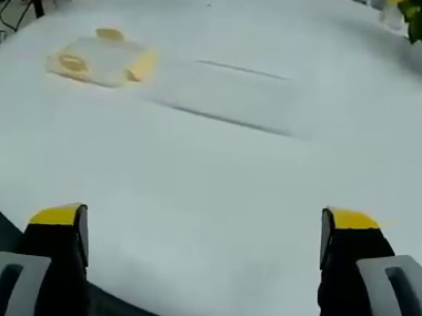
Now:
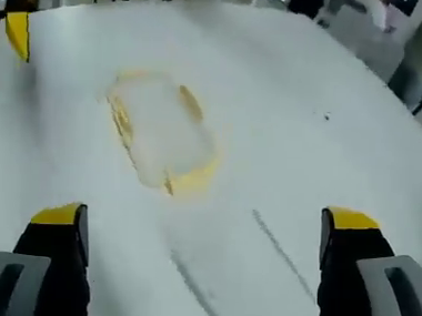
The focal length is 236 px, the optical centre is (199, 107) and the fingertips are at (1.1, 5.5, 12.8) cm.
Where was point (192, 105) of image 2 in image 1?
[113, 36]
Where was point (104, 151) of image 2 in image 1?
[71, 94]
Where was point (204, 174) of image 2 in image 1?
[149, 59]
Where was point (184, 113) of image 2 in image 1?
[110, 44]
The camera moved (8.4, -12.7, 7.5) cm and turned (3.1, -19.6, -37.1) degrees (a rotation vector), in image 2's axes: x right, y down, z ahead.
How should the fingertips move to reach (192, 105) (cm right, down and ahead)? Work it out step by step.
Match in image 1: (113, 36)
Lens distortion: too large to triangulate
Depth ≈ 33.7 cm
Right of the camera = (x - centre x) · depth / focal length = (192 - 199) · 33.7 / 236 = -1.0 cm
Down from the camera = (y - centre y) · depth / focal length = (105 - 107) · 33.7 / 236 = -0.3 cm
From the fingertips = (right, down, depth) - fingertips = (-1.0, -0.3, 33.7) - (1.1, 5.5, 12.8) = (-2.1, -5.8, 20.9) cm
Is that point where the fingertips would close? no
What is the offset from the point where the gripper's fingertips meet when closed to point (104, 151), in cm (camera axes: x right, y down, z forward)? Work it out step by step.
Match in image 1: (71, 94)
Lens distortion: too large to triangulate
Depth ≈ 26.0 cm
Right of the camera ≈ -11.2 cm
Down from the camera ≈ 5.3 cm
From the fingertips = (right, down, depth) - fingertips = (-11.2, 5.3, 26.0) - (1.1, 5.5, 12.8) = (-12.3, -0.2, 13.2) cm
Is that point where the fingertips would close? no
